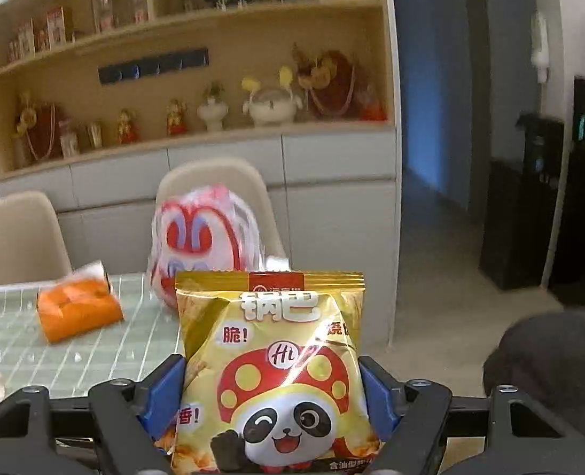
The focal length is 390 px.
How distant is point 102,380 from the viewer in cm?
51.1

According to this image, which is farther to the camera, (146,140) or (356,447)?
(146,140)

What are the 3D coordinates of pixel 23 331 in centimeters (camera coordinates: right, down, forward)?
(-51.8, 17.4, 62.9)

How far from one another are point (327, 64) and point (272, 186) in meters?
0.574

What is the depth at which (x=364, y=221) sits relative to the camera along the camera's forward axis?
4.948ft

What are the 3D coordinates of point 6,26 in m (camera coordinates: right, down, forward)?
(-1.282, -1.008, 1.290)

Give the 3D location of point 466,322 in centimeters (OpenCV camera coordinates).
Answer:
(88.8, 41.7, 185.7)

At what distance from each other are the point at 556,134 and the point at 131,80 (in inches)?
82.04

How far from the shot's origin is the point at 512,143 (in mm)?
2332

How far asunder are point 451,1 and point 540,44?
1.095m

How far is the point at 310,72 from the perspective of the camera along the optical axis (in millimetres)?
1544

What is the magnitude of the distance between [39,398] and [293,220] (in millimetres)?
1440

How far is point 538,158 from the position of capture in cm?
180.8

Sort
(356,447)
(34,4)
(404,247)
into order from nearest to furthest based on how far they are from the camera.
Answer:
(356,447) < (34,4) < (404,247)

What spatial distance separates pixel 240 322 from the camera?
119 millimetres

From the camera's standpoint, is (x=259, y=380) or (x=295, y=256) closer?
(x=259, y=380)

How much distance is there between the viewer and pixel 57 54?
51.73 inches

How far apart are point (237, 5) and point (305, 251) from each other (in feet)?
3.290

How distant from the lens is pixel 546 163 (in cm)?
179.9

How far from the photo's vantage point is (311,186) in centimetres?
146.3

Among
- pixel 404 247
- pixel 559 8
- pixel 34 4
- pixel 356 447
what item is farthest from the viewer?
pixel 404 247

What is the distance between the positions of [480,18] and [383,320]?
7.653 ft

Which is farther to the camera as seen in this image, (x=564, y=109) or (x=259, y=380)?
(x=564, y=109)
